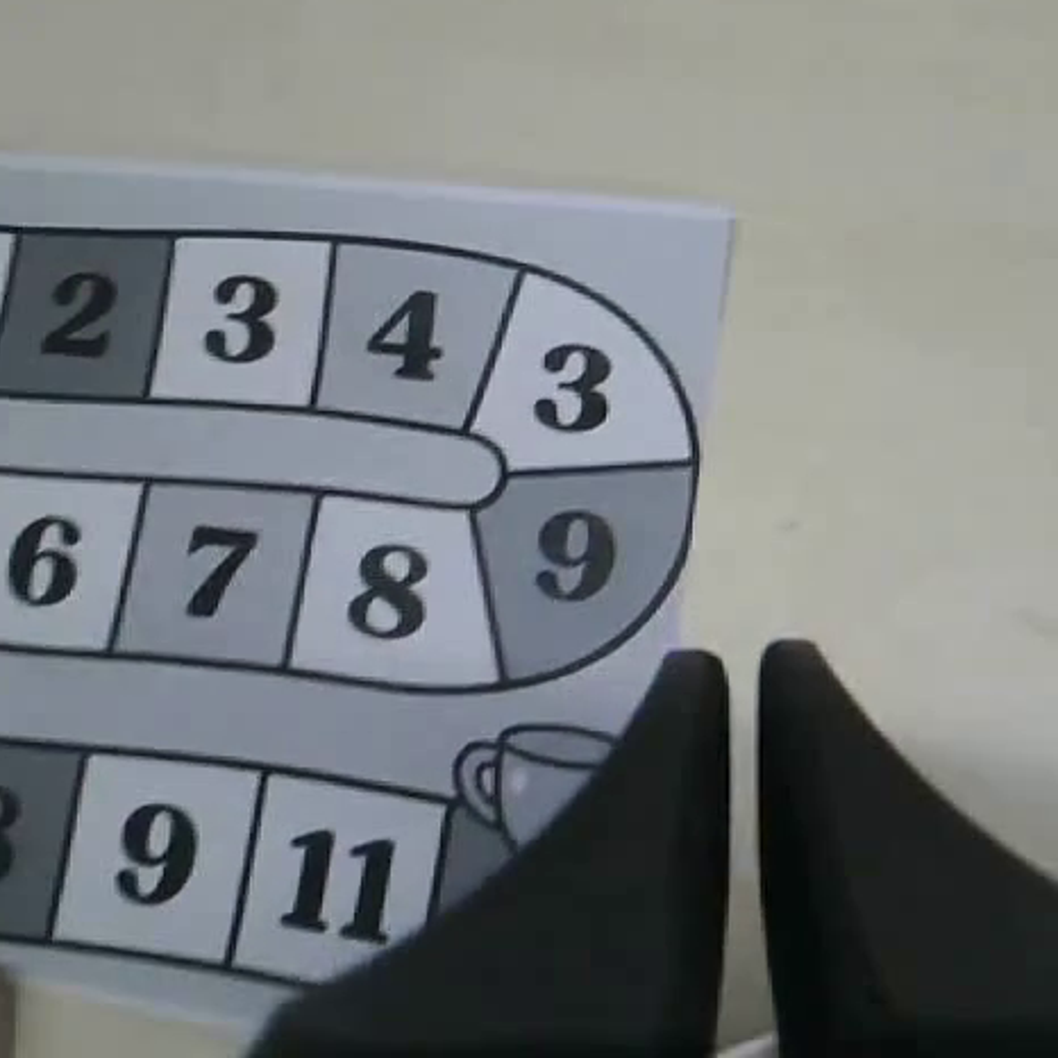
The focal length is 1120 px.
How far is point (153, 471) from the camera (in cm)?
29.0
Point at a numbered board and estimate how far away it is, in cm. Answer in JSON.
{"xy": [339, 450], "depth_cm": 28.4}
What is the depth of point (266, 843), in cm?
26.7
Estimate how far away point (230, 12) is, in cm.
31.6
